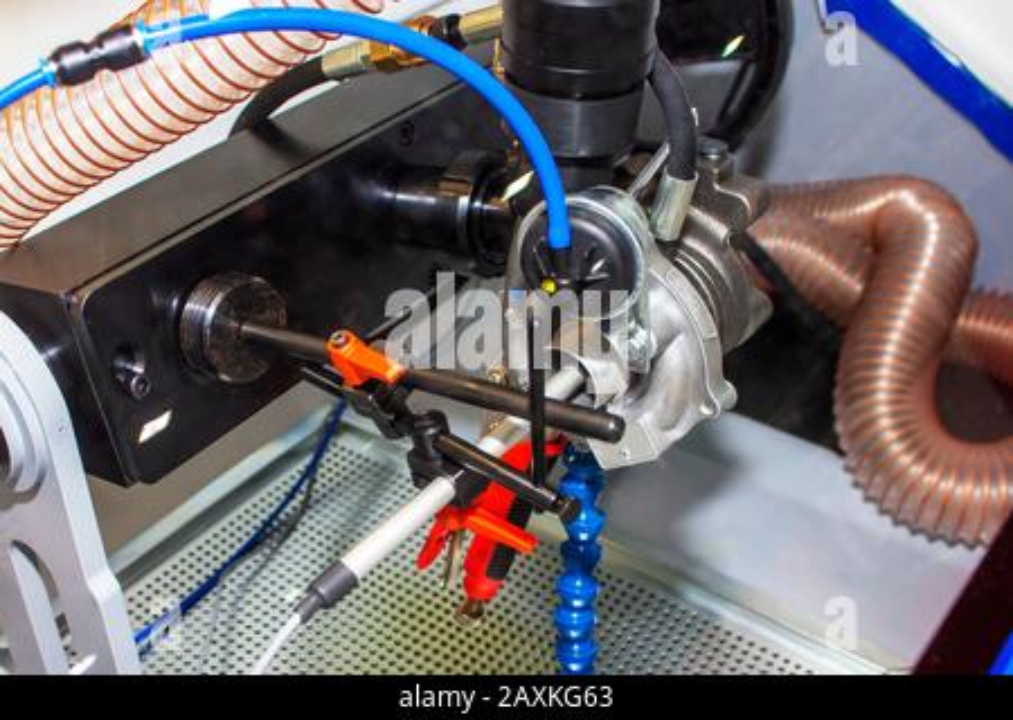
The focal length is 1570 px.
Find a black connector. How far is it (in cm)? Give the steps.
Location: (97, 57)
Edges: (52, 70), (142, 43)
Size in pixels = √((142 − 52)² + (70 − 43)²) = 94 px
Actual size ≈ 4.1 cm
Distance from the camera = focal length × actual size ÷ size in pixels = 1570 × 4.1 ÷ 94 = 68.5 cm
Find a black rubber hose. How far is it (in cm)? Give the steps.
Location: (676, 118)
Edges: (660, 50), (689, 178)
Size in pixels = √((689 − 660)² + (178 − 50)²) = 131 px
Actual size ≈ 6.2 cm
Distance from the camera = focal length × actual size ÷ size in pixels = 1570 × 6.2 ÷ 131 = 74.3 cm
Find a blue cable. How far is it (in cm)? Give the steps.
Location: (248, 545)
Edges: (142, 653), (345, 403)
Size in pixels = √((345 − 142)² + (653 − 403)²) = 322 px
Actual size ≈ 21.0 cm
Distance from the camera = focal length × actual size ÷ size in pixels = 1570 × 21.0 ÷ 322 = 102.4 cm
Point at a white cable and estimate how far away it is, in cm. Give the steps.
Location: (275, 646)
Edges: (255, 673), (298, 617)
Size in pixels = √((298 − 255)² + (673 − 617)²) = 71 px
Actual size ≈ 3.3 cm
Distance from the camera = focal length × actual size ÷ size in pixels = 1570 × 3.3 ÷ 71 = 73.0 cm
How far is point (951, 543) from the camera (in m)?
1.107
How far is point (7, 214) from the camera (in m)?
0.798
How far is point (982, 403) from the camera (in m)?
1.227
